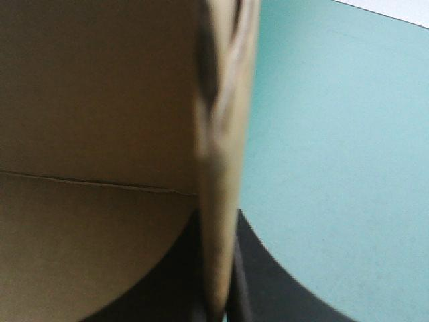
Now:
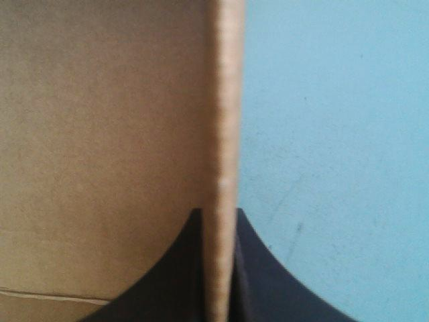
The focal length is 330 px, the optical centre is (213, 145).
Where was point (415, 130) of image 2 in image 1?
out of view
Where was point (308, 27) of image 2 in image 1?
[422, 115]
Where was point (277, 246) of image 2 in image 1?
out of view
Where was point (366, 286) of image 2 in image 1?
out of view
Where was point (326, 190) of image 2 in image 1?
out of view
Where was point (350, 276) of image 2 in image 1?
out of view
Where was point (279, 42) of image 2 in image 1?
[382, 131]
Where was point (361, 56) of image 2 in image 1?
out of view
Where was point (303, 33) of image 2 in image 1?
[417, 123]
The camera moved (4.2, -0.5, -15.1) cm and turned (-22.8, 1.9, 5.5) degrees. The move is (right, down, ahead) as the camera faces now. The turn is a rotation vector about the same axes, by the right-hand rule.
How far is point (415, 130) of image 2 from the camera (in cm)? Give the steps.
Same point in image 1: out of view, so can't triangulate
Depth ≈ 38.2 cm
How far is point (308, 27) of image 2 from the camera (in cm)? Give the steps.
Same point in image 1: (422, 115)
Lens distortion: small
Corrected for the turn = (422, 115) rotated by (22.8, -1.9, -5.5) degrees = (424, -51)
Shift in x = 424 - 308 = 116 px
Pixels from centre = 424 - 213 = 211 px
Depth = (focal length × move right - pixels from centre × move ahead) / shift = (330 × 4.2 - 211 × (-15.1)) / 116 = (1386 - (-3186.1)) / 116 = 4572.1 / 116 = 39.4 cm
